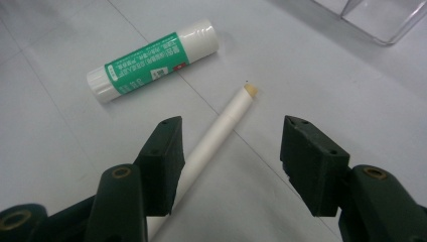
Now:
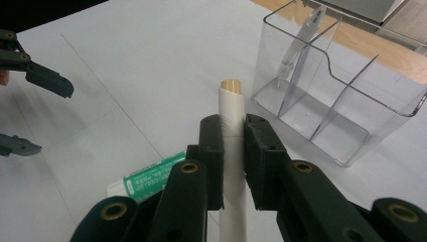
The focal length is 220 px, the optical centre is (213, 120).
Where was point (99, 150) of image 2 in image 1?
[82, 45]
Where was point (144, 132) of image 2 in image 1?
[132, 21]
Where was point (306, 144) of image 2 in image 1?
[335, 22]
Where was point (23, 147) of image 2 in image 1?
out of view
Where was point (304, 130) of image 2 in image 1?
[334, 4]
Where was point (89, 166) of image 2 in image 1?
[73, 62]
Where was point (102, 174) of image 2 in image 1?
[87, 69]
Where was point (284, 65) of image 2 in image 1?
out of view
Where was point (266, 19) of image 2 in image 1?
out of view
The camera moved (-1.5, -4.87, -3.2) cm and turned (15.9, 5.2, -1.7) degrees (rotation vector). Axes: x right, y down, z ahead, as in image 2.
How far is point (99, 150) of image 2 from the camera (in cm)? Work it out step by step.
In image 1: (82, 45)
Lens distortion: small
Corrected for the turn = (82, 45) rotated by (-15.9, -5.2, 1.7) degrees = (63, 102)
Parallax in y = 102 - 150 = -48 px
Pixels from centre = 102 - 120 = -18 px
Depth = (focal length * move down - pixels from centre * move ahead) / parallax = (220 * (-4.87) - (-18) * (-3.2)) / (-48) = (-1071.4 - 57.6) / (-48) = -1129 / (-48) = 23.5 cm
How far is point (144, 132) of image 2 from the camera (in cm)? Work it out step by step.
In image 1: (132, 21)
Lens distortion: small
Corrected for the turn = (132, 21) rotated by (-15.9, -5.2, 1.7) degrees = (118, 83)
Parallax in y = 83 - 132 = -49 px
Pixels from centre = 83 - 120 = -37 px
Depth = (focal length * move down - pixels from centre * move ahead) / parallax = (220 * (-4.87) - (-37) * (-3.2)) / (-49) = (-1071.4 - 118.4) / (-49) = -1189.8 / (-49) = 24.3 cm
